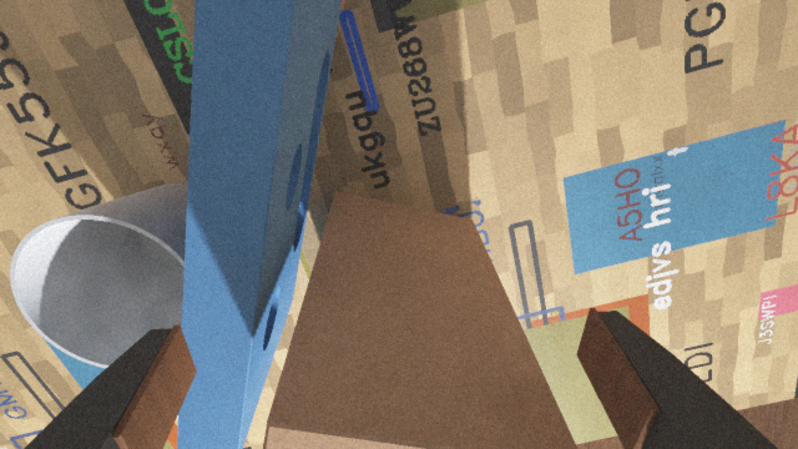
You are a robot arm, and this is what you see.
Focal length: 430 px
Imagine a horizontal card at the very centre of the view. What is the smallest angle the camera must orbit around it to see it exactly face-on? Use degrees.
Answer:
24°
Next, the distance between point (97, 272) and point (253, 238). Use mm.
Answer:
136 mm
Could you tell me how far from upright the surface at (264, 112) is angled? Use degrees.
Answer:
90°
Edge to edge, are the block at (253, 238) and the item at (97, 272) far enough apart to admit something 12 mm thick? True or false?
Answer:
false
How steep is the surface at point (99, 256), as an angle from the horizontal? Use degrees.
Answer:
80°
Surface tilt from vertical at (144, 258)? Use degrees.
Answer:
11°
